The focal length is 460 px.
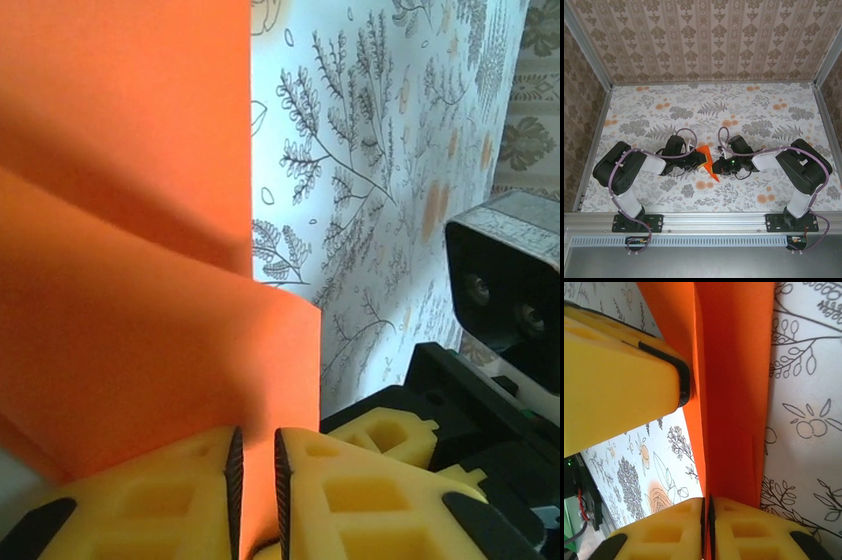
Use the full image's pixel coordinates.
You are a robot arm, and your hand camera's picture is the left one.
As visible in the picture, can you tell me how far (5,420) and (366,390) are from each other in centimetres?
19.7

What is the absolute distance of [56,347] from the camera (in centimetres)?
6.3

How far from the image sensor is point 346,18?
131 mm

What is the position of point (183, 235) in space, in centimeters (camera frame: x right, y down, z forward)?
(-1.8, -0.8, 8.4)

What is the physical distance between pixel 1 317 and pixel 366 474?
5.7 cm

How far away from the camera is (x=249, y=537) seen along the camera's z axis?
0.114 meters

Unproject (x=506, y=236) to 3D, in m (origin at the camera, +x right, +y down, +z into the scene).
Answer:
(0.055, -0.010, 0.114)

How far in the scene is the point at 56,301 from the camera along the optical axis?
6.2cm

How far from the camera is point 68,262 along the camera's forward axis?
62 mm

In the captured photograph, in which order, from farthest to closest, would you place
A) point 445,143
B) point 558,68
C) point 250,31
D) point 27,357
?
point 558,68
point 445,143
point 250,31
point 27,357

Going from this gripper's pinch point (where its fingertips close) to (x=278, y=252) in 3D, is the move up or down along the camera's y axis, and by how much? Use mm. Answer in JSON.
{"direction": "up", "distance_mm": 42}

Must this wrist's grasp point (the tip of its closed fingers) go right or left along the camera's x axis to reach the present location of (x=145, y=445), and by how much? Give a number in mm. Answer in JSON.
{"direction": "left", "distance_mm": 20}

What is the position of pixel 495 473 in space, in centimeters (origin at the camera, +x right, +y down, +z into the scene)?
(5.7, 5.1, 12.3)

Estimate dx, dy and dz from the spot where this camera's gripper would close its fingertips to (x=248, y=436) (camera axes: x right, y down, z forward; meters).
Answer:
(-0.003, 0.000, 0.008)

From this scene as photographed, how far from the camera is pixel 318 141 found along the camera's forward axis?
0.131m

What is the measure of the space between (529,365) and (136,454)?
105 mm

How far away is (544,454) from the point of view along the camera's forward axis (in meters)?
0.128

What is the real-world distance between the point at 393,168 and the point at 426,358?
3.26 inches

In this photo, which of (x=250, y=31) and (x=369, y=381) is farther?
(x=369, y=381)

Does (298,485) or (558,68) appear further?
(558,68)

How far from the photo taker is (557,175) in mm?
597

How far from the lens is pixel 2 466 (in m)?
0.062

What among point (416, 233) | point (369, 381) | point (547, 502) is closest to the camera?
point (547, 502)

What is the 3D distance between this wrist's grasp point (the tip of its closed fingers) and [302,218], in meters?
0.065

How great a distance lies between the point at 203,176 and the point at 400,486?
0.205 feet

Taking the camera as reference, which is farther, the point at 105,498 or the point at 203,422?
the point at 203,422
